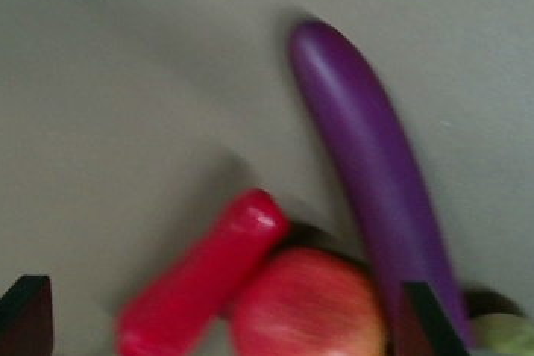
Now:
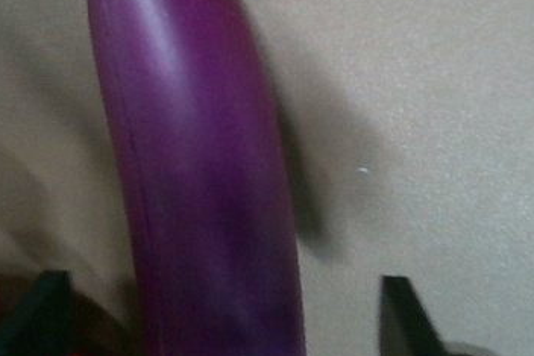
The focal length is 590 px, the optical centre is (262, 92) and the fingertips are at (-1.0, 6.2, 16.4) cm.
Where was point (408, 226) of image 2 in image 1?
[480, 148]
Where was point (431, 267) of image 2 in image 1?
[496, 168]
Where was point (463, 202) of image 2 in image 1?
[506, 127]
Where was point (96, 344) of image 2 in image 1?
[322, 250]
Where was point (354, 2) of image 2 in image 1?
[419, 37]
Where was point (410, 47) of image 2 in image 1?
[452, 53]
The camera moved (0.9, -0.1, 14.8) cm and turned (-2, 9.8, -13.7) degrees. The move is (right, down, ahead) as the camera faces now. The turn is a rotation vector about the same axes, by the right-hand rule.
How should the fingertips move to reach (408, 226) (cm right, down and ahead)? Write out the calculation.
In image 1: (480, 148)
Lens distortion: small
Without the rotation = (480, 148) rotated by (2, -9.8, 13.7) degrees = (356, 161)
Shift in y = 161 - 226 = -65 px
Pixels from centre = 161 - 92 = 69 px
Depth = (focal length * move down - pixels from centre * move ahead) / shift = (590 * (-0.1) - 69 * 14.8) / (-65) = (-59 - 1021.2) / (-65) = -1080.2 / (-65) = 16.6 cm
Right of the camera = (x - centre x) * depth / focal length = (408 - 262) * 16.6 / 590 = 4.1 cm
Down from the camera = (y - centre y) * depth / focal length = (226 - 92) * 16.6 / 590 = 3.8 cm
From the fingertips = (right, down, depth) - fingertips = (4.1, 3.8, 16.6) - (-1.0, 6.2, 16.4) = (5.1, -2.4, 0.2) cm
Between the fingers? no
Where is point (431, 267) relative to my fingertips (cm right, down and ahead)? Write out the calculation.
In image 1: (496, 168)
Lens distortion: small
Without the rotation = (496, 168) rotated by (2, -9.8, 13.7) degrees = (365, 183)
Shift in y = 183 - 267 = -84 px
Pixels from centre = 183 - 92 = 91 px
Depth = (focal length * move down - pixels from centre * move ahead) / shift = (590 * (-0.1) - 91 * 14.8) / (-84) = (-59 - 1346.8) / (-84) = -1405.8 / (-84) = 16.7 cm
Right of the camera = (x - centre x) * depth / focal length = (431 - 262) * 16.7 / 590 = 4.8 cm
Down from the camera = (y - centre y) * depth / focal length = (267 - 92) * 16.7 / 590 = 5.0 cm
From the fingertips = (right, down, depth) - fingertips = (4.8, 5.0, 16.7) - (-1.0, 6.2, 16.4) = (5.8, -1.2, 0.3) cm
Between the fingers? no
